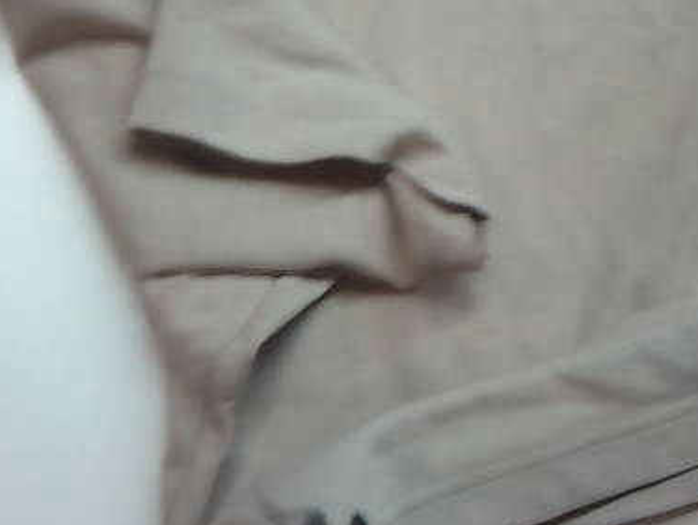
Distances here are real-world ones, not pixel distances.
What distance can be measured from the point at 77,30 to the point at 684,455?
271 mm

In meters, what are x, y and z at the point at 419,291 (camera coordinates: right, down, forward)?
(0.027, 0.011, 0.323)

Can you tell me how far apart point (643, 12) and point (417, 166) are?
14.5 cm

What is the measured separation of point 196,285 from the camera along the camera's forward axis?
0.965 feet

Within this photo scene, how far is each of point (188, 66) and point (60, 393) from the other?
119 millimetres

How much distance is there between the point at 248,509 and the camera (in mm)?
232

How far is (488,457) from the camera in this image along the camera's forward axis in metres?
0.287

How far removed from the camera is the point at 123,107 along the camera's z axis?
31.1cm

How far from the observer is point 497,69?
13.74 inches

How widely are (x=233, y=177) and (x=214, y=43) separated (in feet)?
0.161

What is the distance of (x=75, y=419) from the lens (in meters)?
0.295

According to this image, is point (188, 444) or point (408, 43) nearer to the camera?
point (188, 444)

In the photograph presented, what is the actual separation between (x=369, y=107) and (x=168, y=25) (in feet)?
0.254

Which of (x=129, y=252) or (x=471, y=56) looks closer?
(x=129, y=252)

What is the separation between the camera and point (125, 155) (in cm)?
30.7

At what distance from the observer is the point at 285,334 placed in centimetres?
31.2

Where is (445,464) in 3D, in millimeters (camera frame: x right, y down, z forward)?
(32, 66, 279)

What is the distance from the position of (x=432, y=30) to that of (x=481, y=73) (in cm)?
2.7

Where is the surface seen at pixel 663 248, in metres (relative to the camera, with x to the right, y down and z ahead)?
(0.131, -0.006, 0.344)

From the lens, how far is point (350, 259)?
31.0 cm

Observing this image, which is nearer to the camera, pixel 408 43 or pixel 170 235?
pixel 170 235
